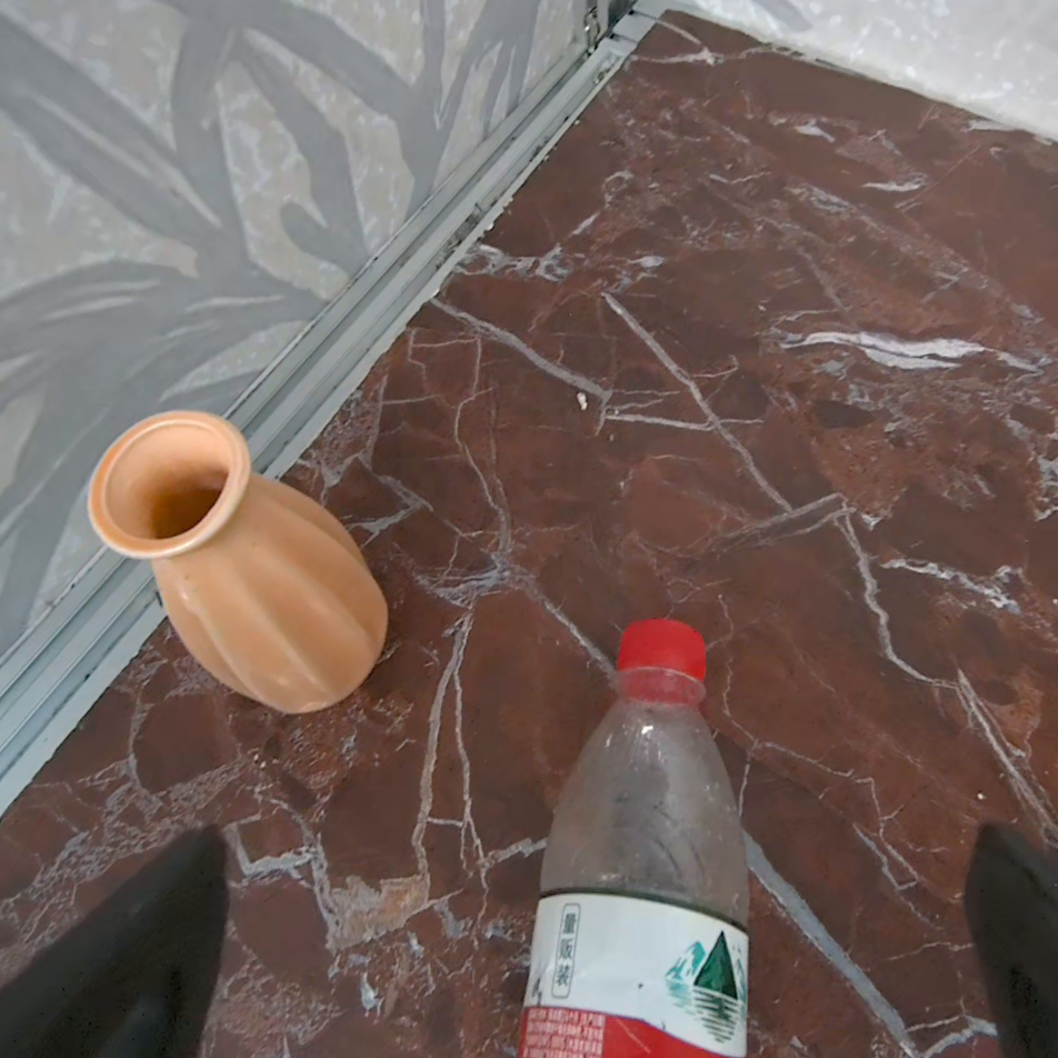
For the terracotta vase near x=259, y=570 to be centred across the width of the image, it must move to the right.
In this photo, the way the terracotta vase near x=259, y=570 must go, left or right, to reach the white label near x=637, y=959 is right.
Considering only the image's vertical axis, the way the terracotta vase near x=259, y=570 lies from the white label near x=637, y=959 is up.
